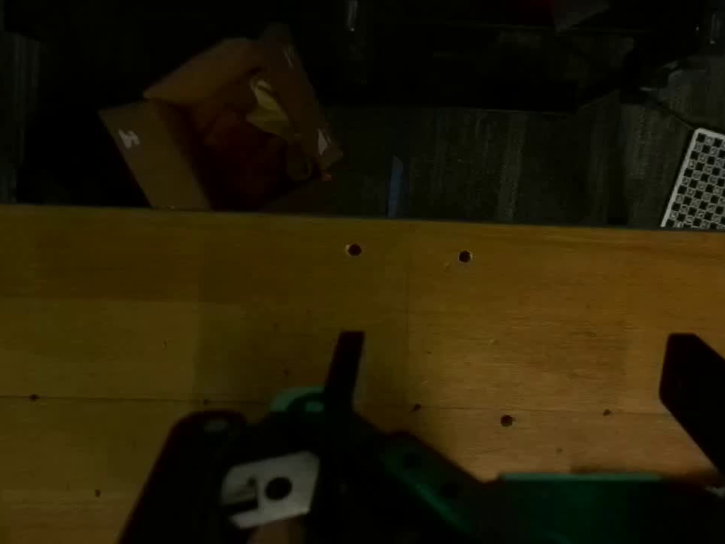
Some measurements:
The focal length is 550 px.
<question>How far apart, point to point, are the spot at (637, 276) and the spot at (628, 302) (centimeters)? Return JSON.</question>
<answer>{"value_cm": 2.0}</answer>
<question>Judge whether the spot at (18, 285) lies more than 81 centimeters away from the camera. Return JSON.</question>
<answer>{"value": false}</answer>
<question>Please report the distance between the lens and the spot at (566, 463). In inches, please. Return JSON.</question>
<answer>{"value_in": 16.5}</answer>
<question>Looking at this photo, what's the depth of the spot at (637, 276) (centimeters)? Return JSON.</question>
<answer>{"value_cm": 39.2}</answer>
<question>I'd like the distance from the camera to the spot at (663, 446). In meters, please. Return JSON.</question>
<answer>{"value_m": 0.413}</answer>
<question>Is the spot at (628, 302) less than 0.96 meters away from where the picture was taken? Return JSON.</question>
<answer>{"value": true}</answer>
